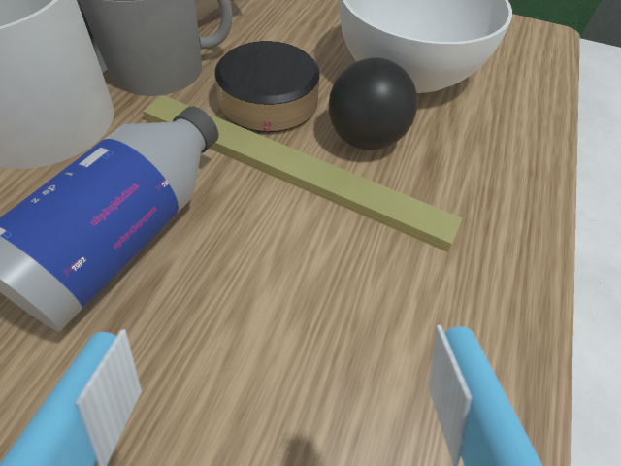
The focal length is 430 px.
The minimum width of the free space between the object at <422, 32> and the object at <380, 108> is 0.8 cm.
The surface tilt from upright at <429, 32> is 42 deg.
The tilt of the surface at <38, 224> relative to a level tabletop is 11 deg.
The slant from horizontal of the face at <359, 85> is 38 deg.
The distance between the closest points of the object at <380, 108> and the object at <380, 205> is 2.2 cm.
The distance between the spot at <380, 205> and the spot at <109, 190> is 17.0 cm.
